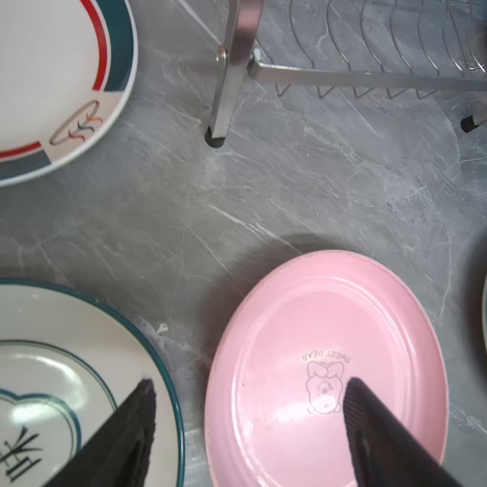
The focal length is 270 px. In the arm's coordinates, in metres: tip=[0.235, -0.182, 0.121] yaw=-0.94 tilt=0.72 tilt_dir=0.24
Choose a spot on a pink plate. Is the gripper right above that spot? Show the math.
Pink plate: at (330, 322)
Spot straight below the gripper: (199, 344)
Error right in the picture ~ 0.111 m
Error up in the picture ~ 0.012 m
Picture right, in the arm's axes = (cos(yaw), sin(yaw)) = (cos(-0.94), sin(-0.94)) = (0.590, -0.808)
Picture up, in the arm's axes = (-sin(yaw), cos(yaw)) = (0.808, 0.590)
Move = error right * picture right + error up * picture up = 0.111 * (0.590, -0.808) + 0.012 * (0.808, 0.590) = (0.075, -0.083) m
Target = tip + move = (0.235, -0.182) + (0.075, -0.083) = (0.310, -0.265) m
Distance to move = sqrt(0.075**2 + (-0.083)**2) = 0.112 m
Lined up (within 0.02 m)? 0.112 >= 0.02, so no
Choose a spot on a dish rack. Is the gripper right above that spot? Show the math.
Dish rack: at (382, 54)
Spot straight below the gripper: (199, 344)
Error right in the picture ~ 0.193 m
Error up in the picture ~ 0.278 m
Picture right, in the arm's axes = (cos(yaw), sin(yaw)) = (cos(-0.94), sin(-0.94)) = (0.590, -0.808)
Picture up, in the arm's axes = (-sin(yaw), cos(yaw)) = (0.808, 0.590)
Move = error right * picture right + error up * picture up = 0.193 * (0.590, -0.808) + 0.278 * (0.808, 0.590) = (0.338, 0.008) m
Target = tip + move = (0.235, -0.182) + (0.338, 0.008) = (0.573, -0.174) m
Distance to move = sqrt(0.338**2 + 0.008**2) = 0.338 m
Lined up (within 0.02 m)? 0.338 >= 0.02, so no
